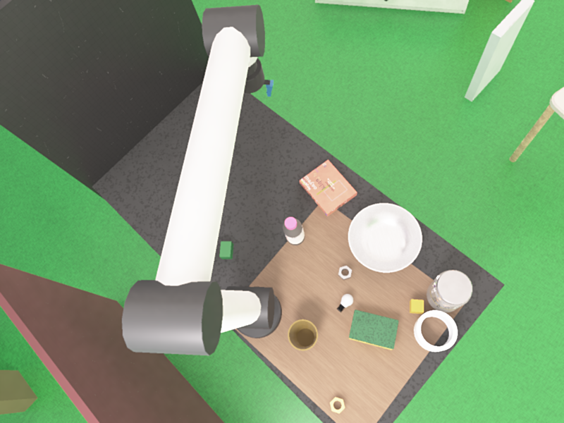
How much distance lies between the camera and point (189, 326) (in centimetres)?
56.9

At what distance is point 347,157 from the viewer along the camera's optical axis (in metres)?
2.10

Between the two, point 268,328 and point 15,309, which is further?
point 15,309

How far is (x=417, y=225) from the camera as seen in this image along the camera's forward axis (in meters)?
1.16

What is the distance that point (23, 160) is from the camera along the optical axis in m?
2.36

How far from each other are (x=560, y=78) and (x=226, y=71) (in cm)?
193.9

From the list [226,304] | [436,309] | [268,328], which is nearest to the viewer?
[226,304]

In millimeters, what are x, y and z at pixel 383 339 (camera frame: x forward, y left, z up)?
(1095, -249, -315)

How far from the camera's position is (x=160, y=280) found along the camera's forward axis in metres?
0.62

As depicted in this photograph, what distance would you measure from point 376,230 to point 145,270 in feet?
4.06

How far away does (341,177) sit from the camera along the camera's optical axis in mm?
1269

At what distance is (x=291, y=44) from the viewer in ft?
7.80

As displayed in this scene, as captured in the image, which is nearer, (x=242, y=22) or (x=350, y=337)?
(x=242, y=22)

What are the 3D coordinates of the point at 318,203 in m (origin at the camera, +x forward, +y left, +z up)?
(1.252, -0.102, 0.023)

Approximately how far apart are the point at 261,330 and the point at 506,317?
1143 mm

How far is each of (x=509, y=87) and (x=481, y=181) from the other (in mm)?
512

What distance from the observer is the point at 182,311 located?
0.57 meters
